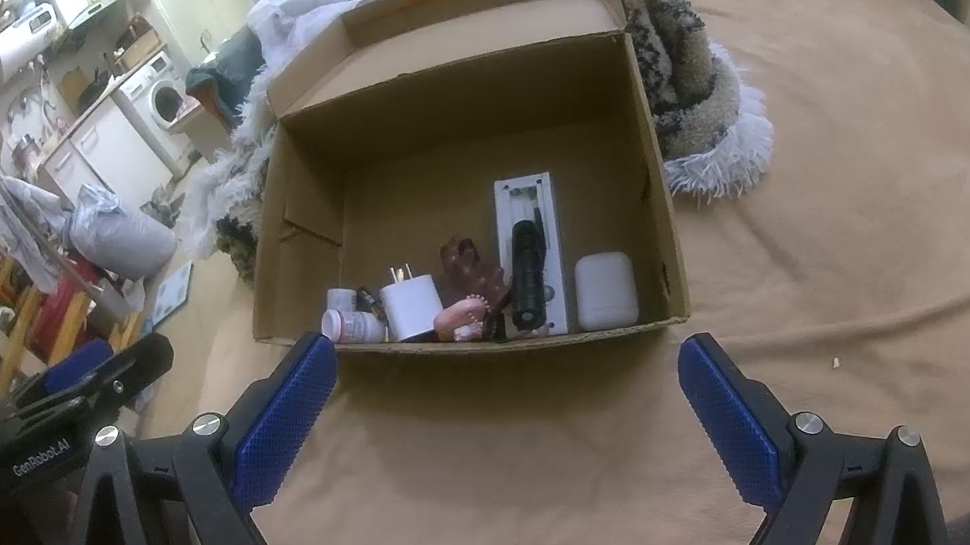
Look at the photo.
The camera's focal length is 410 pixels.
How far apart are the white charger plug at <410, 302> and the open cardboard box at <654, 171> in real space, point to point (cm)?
19.1
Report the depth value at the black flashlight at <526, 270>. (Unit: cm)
25.7
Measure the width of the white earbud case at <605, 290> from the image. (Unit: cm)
4.2
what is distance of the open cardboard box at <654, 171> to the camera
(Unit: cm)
22.3
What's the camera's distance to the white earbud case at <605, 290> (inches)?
11.0
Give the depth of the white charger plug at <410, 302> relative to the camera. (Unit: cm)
29.3
